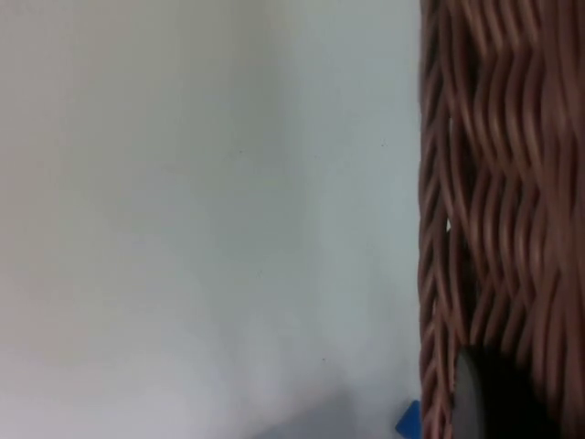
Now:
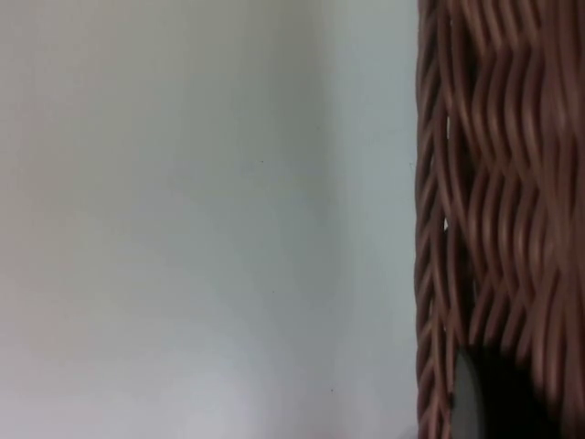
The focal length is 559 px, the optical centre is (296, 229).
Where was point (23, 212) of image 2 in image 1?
[28, 211]
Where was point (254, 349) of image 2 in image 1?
[249, 323]
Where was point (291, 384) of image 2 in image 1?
[286, 353]
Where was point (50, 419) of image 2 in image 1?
[68, 395]
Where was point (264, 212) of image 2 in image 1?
[248, 197]
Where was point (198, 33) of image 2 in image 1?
[173, 39]
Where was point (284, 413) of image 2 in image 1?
[283, 380]
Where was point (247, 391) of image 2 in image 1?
[246, 362]
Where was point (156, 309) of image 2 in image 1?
[156, 291]
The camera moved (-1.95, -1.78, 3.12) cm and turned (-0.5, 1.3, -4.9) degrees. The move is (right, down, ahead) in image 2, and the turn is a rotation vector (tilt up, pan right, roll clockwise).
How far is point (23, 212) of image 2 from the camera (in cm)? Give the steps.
Match in image 1: (28, 211)
Lens distortion: small
With the camera's turn undone = (28, 211) rotated by (0.5, -1.3, 4.9) degrees = (15, 182)
Shift in y = 182 - 212 = -30 px
Pixels from centre = 182 - 229 = -47 px
Depth = (focal length × move down - pixels from centre × move ahead) / shift = (559 × (-1.78) - (-47) × 3.12) / (-30) = (-995.02 - (-146.64)) / (-30) = -848.38 / (-30) = 28.3 cm
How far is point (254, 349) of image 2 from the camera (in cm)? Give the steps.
Match in image 1: (249, 323)
Lens distortion: small
With the camera's turn undone = (249, 323) rotated by (0.5, -1.3, 4.9) degrees = (229, 313)
Shift in y = 313 - 349 = -36 px
Pixels from centre = 313 - 229 = 84 px
Depth = (focal length × move down - pixels from centre × move ahead) / shift = (559 × (-1.78) - 84 × 3.12) / (-36) = (-995.02 - 262.08) / (-36) = -1257.1 / (-36) = 34.9 cm
